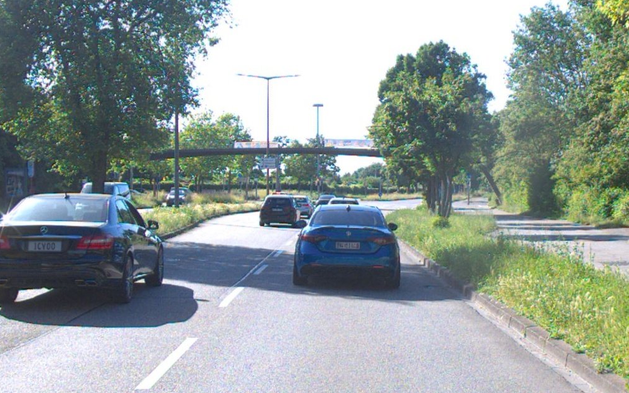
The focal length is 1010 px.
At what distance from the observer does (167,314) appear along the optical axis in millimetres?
13270

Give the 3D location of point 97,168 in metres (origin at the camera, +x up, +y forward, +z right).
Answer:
(0.79, 30.81, -6.52)

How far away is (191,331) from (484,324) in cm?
371

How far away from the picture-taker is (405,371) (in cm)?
914

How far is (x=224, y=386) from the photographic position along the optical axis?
8376 millimetres

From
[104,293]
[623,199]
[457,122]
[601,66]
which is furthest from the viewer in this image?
[601,66]

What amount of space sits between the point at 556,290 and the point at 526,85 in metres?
56.6

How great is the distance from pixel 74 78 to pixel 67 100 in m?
0.79

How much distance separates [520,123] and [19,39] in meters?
47.6

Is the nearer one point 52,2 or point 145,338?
point 145,338

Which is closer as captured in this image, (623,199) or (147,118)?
(147,118)

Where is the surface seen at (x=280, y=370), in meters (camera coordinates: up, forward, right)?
(-1.50, 9.24, -0.31)

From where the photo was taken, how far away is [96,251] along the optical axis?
41.5ft

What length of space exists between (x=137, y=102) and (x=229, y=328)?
59.9 ft

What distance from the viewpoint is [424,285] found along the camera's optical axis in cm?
1851

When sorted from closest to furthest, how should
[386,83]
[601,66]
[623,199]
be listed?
[623,199], [601,66], [386,83]

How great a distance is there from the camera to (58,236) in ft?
41.1

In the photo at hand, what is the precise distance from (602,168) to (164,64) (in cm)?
3039

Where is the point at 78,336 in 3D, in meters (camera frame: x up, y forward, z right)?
(-1.46, 11.19, -2.58)

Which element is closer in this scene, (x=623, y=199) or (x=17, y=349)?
(x=17, y=349)

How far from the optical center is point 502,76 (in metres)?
69.7

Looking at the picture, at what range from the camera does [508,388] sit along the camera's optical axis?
833 cm

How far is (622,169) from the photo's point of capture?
5197cm
